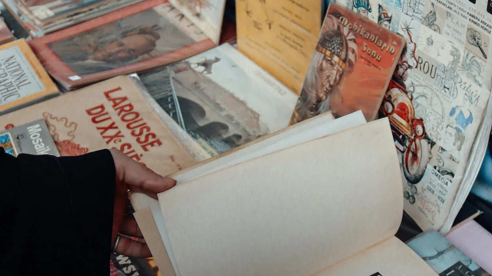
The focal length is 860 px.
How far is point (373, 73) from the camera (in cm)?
88.4
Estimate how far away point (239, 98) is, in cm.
105.3
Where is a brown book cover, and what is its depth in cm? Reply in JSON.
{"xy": [119, 44], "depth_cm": 115.3}
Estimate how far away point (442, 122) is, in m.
0.836
